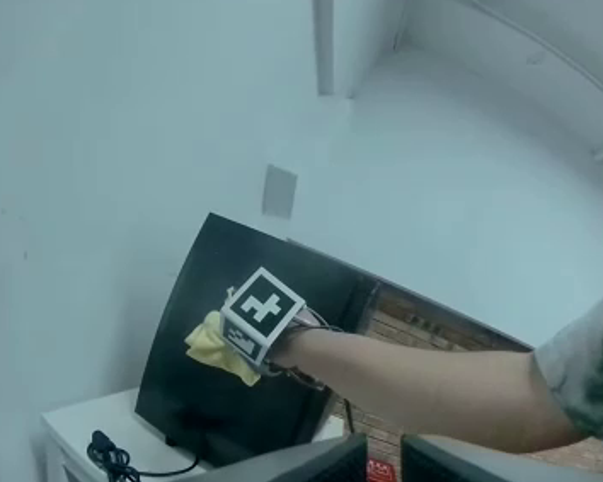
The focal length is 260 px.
<question>How much distance separates the camera from the spot at pixel column 208, row 157 in centimetres?</question>
<answer>81.2 centimeters.</answer>
<question>Is the camera more than 30 centimeters away from the spot at pixel column 189, row 365?</question>
<answer>Yes.</answer>
<question>Answer this for the image: the spot at pixel column 547, row 419 closer to the camera than the spot at pixel column 551, row 97?</question>
<answer>Yes.</answer>
<question>The spot at pixel column 333, row 339 or the spot at pixel column 413, row 326, farther from camera?</question>
<answer>The spot at pixel column 413, row 326.</answer>
<question>From this vantage point, how far off is the spot at pixel column 462, row 230 in centimetres?</question>
<answer>116.9 centimeters.</answer>
<question>How far off is the spot at pixel column 547, row 419 from the spot at pixel column 189, row 365 in centimetres?</question>
<answer>57.8 centimeters.</answer>
<question>If I drew a straight line from the spot at pixel column 551, row 97 to the spot at pixel column 462, row 230, how long would it be in centimetres?</question>
<answer>138.4 centimeters.</answer>
